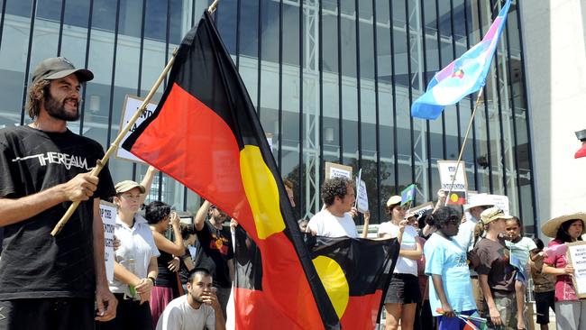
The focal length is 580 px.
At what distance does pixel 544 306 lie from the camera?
8.80 metres

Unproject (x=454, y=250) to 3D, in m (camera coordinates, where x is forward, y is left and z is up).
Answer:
(6.02, -1.67, -0.88)

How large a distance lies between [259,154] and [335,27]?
587 inches

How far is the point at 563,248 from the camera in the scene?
708 centimetres

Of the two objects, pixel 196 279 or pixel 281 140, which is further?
pixel 281 140

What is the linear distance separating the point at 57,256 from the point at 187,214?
38.0ft

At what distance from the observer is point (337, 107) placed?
17344 mm

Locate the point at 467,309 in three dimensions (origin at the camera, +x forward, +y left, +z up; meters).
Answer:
(5.85, -1.75, -1.45)

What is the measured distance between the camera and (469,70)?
360 inches

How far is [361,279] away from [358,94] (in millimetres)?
12916

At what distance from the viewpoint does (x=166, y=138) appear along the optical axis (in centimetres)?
326

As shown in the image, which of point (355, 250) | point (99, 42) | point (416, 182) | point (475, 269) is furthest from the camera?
point (416, 182)

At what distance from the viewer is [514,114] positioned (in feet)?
66.5

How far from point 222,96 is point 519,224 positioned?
5.52m

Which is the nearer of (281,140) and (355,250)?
(355,250)

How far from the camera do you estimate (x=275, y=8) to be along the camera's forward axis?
16969 mm

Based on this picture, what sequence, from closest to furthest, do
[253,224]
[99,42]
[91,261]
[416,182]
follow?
[91,261]
[253,224]
[99,42]
[416,182]

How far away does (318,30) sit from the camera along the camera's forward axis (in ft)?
57.0

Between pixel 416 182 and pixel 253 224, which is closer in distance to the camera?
pixel 253 224

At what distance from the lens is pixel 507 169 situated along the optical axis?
2008 cm

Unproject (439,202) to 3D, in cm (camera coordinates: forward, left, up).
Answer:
(819, -206, -53)

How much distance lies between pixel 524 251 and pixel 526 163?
1425 cm

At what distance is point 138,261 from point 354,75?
14008 millimetres
